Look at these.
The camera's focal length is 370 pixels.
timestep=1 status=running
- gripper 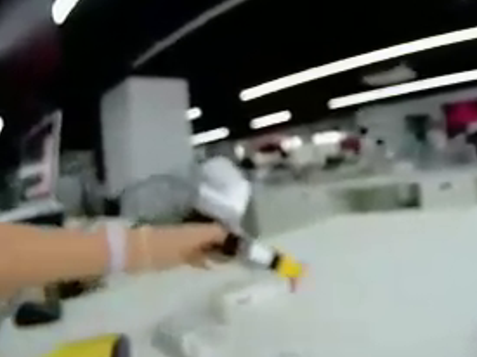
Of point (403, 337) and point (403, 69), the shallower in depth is point (403, 337).
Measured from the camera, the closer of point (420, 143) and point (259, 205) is point (259, 205).
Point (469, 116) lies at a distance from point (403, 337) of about sixteen feet.
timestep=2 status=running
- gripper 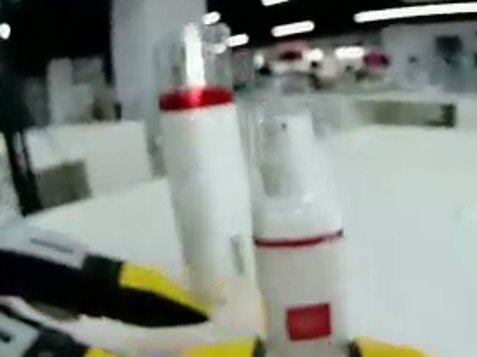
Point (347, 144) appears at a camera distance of two feet.
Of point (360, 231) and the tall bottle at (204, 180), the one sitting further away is point (360, 231).
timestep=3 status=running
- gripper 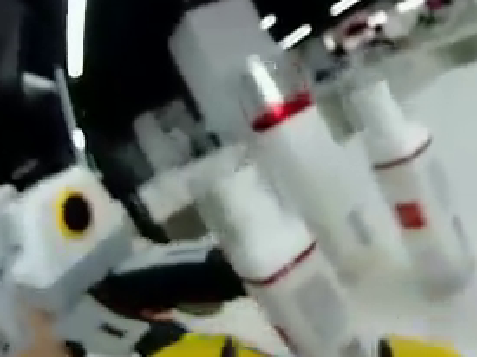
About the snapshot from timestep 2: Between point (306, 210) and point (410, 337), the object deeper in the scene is point (410, 337).
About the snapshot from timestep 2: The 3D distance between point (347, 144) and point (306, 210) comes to two feet.
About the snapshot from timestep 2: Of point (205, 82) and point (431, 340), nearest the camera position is point (431, 340).
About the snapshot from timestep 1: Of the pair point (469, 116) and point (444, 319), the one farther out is point (469, 116).
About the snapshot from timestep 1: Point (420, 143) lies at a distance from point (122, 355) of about seventeen feet.
